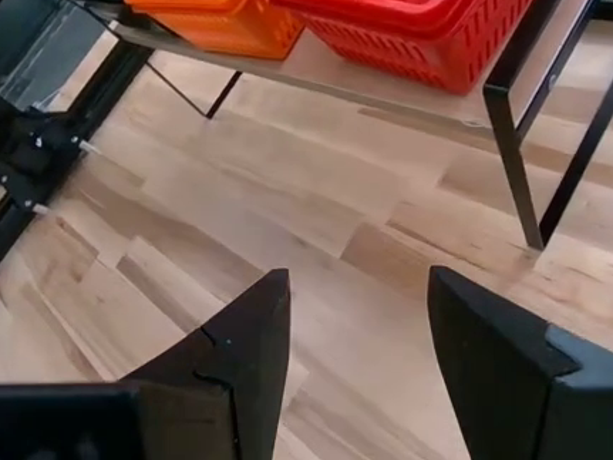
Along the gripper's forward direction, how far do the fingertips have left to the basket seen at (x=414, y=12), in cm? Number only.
9
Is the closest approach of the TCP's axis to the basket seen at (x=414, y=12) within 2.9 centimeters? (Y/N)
N
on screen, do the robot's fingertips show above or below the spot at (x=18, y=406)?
above
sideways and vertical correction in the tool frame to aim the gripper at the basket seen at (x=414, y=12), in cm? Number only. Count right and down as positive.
2, -6
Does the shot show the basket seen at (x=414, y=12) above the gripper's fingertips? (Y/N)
Y
